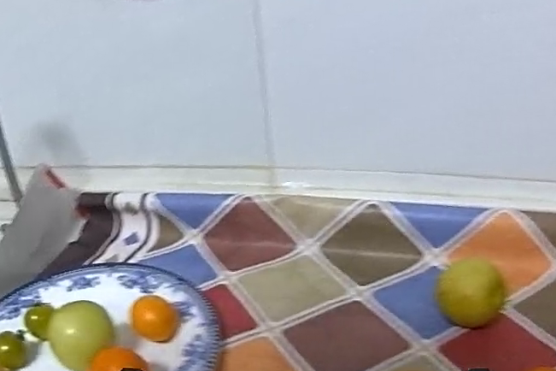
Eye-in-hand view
Horizontal centring check: should the yellow-green fruit located at [470, 290] move left or right, with the camera held still?
left

Which way, left or right, should the yellow-green fruit located at [470, 290] be dragged across the image to reach the large green fruit located at [81, 328]?
left

Given a maximum jaw aperture of 0.77 inches, is the yellow-green fruit located at [470, 290] narrow enough to be grasped between the jaws?
no

